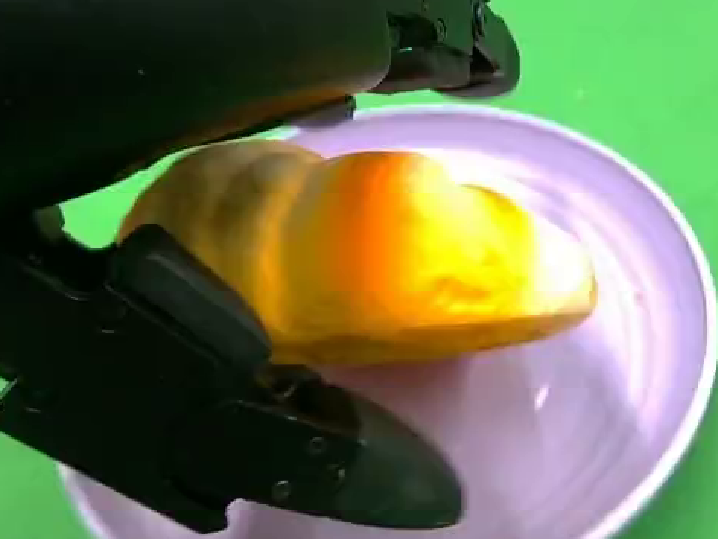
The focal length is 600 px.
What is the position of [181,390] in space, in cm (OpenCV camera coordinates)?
(-2.4, 1.7, 8.5)

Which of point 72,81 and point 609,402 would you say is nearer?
point 72,81

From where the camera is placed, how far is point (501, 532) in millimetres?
152

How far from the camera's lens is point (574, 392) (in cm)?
17.5

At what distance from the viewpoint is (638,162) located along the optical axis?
0.26 m

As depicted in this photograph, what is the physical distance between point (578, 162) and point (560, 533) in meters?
0.15

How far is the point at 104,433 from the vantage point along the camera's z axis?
0.09m

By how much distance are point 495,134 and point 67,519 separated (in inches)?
8.33

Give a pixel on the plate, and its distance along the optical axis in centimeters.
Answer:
[639, 381], 17.0 centimeters

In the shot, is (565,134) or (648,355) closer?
(648,355)

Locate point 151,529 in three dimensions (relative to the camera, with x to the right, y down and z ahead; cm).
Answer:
(-5.5, 6.9, 16.5)

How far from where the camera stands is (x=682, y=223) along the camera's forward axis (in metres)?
0.19

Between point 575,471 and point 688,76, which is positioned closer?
point 575,471

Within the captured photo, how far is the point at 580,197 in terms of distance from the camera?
0.753 feet

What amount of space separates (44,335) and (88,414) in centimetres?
1.3

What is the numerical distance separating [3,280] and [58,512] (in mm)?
143

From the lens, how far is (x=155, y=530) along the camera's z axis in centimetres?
16.5

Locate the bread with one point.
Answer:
(379, 251)

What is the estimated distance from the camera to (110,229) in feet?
0.97
